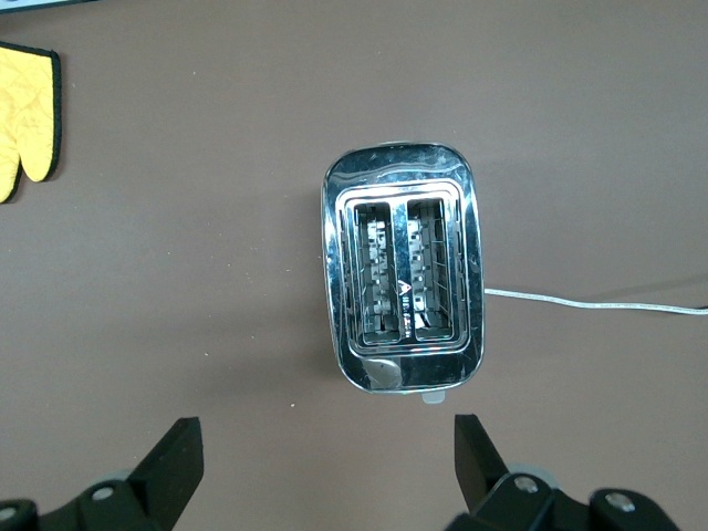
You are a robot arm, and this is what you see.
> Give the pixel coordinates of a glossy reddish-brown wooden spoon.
I'd need a view that shows the glossy reddish-brown wooden spoon, and this one doesn't.
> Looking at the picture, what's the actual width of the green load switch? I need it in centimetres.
I can't tell, because I don't see any green load switch.
